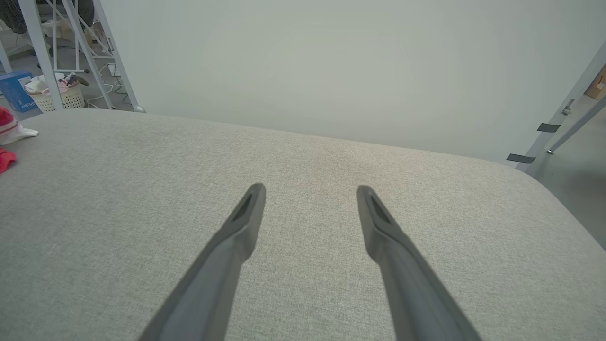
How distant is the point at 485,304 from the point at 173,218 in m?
0.336

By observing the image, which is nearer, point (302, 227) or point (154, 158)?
point (302, 227)

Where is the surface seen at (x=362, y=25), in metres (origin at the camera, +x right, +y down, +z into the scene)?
(0.131, -0.314, 0.502)

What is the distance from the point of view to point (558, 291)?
0.755 ft

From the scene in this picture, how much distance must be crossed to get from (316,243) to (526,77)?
59.5 cm

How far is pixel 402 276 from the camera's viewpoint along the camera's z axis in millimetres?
66

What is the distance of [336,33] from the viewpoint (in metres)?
0.522

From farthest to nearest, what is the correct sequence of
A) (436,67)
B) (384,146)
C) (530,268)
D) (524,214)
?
(436,67), (384,146), (524,214), (530,268)

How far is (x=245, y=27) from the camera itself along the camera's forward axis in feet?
1.840

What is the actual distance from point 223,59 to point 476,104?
0.648 m

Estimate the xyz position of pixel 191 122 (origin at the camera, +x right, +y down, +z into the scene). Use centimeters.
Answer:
(-22.9, -9.7, 48.2)

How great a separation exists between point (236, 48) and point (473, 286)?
2.171 feet

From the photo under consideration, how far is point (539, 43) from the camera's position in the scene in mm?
444

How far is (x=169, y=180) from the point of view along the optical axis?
0.317 m

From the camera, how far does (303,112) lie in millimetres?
659

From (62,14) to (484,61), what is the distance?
2892 mm

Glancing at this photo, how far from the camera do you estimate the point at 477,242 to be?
0.272 meters

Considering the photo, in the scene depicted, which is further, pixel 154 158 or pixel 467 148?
pixel 467 148

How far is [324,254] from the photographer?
245mm

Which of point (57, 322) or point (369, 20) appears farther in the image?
point (369, 20)

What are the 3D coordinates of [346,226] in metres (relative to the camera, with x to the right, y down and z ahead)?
(0.052, 0.068, 0.275)

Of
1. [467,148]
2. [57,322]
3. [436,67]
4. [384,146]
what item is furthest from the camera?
[467,148]

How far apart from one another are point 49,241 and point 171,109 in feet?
2.040
